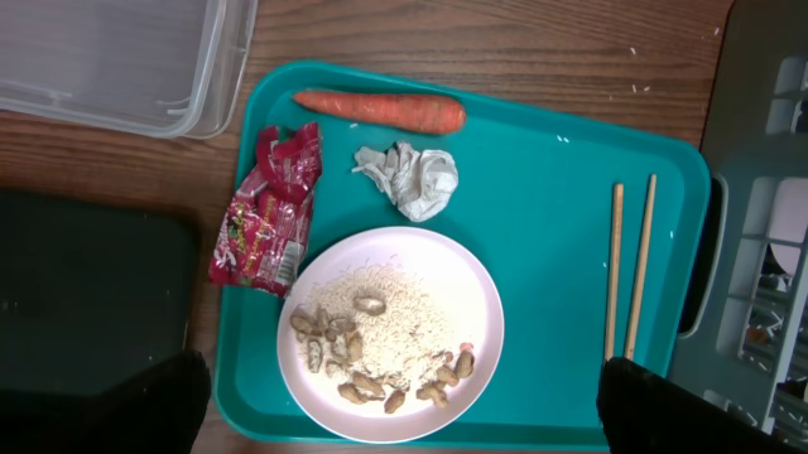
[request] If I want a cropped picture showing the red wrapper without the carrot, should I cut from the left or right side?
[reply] right
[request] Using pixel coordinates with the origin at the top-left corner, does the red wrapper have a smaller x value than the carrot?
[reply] yes
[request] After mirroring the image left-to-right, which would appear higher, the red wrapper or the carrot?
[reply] the carrot
